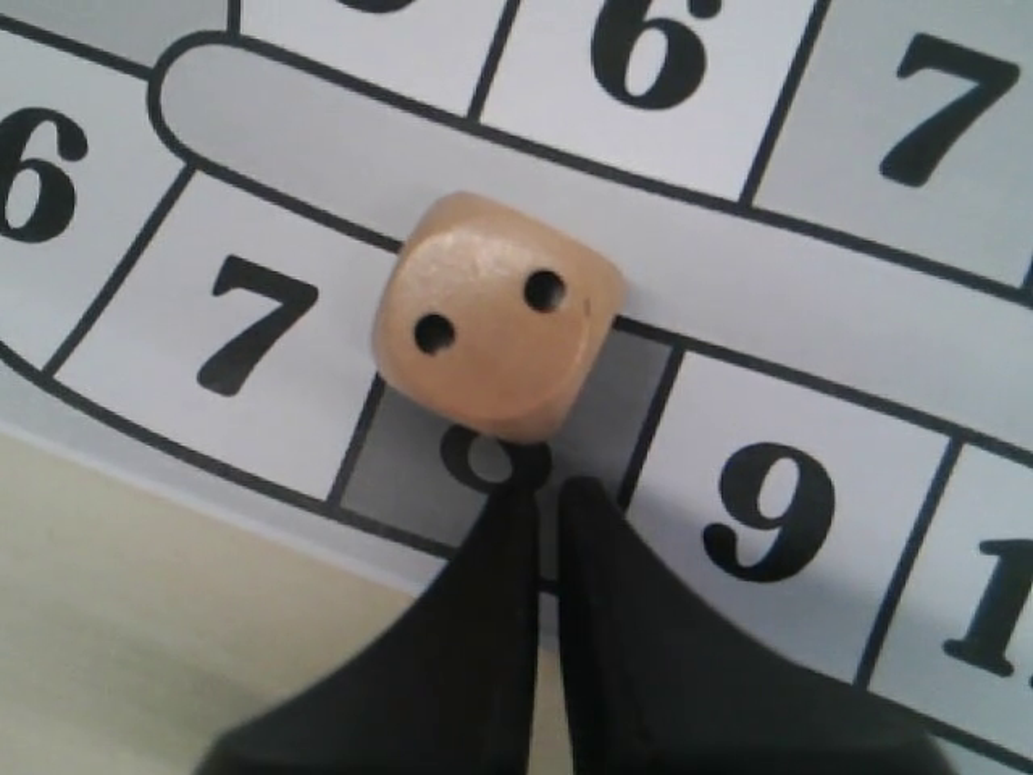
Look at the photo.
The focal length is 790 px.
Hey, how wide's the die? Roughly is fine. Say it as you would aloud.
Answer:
Thirty millimetres
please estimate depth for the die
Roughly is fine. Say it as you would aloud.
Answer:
One hundred six millimetres
